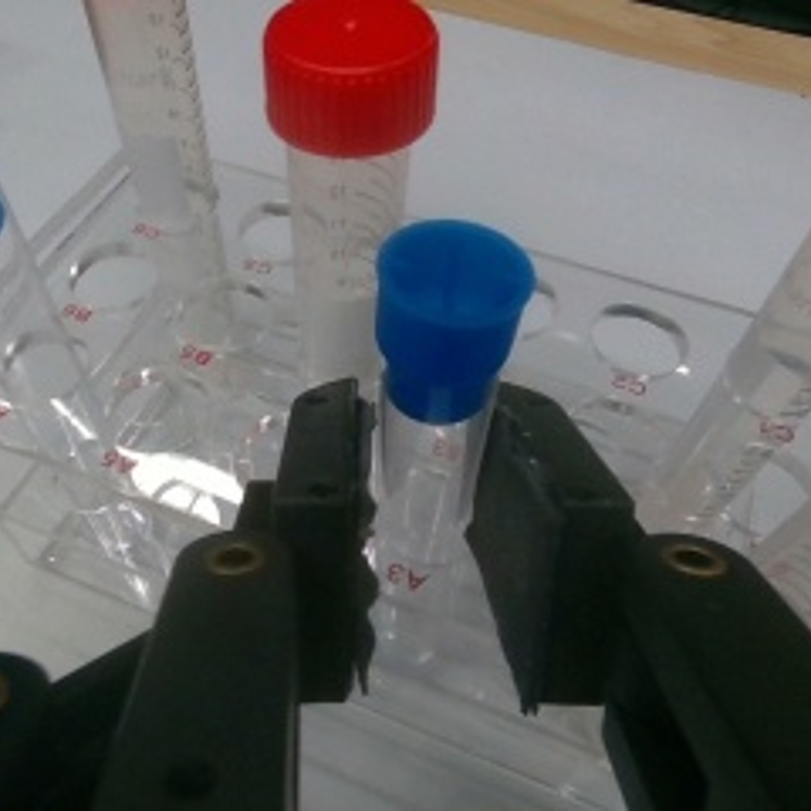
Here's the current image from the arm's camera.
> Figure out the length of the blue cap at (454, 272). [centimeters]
1.9 centimetres
